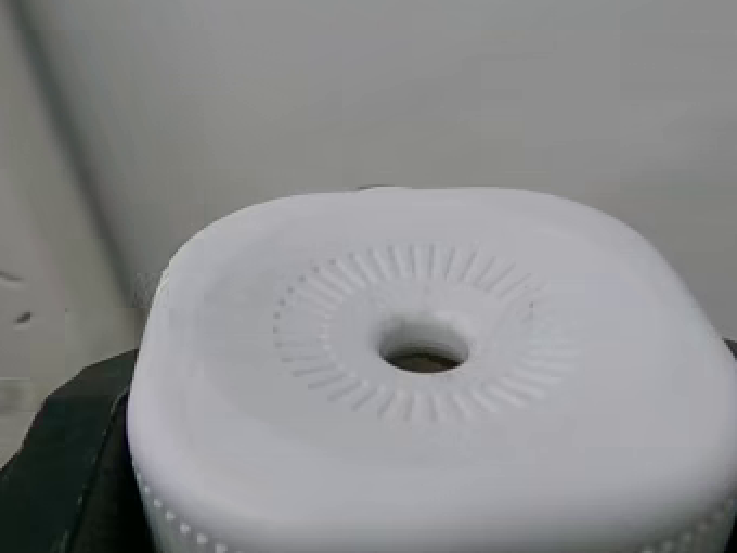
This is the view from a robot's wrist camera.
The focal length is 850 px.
Compute the depth of the heater at pixel (428,426) in camera coordinates. Use a full sentence.
Measured from the camera, the heater at pixel (428,426) is 2.8 inches away.

ok so the point at (352,395) and the point at (553,226), which one is further away from the camera in this shot
Use a full sentence.
Checking the point at (352,395) against the point at (553,226), the farther from the camera turns out to be the point at (553,226).

Could you estimate how far the point at (196,551) is from the camera? Use a full sentence.
The point at (196,551) lies at roughly 2.6 inches from the camera.

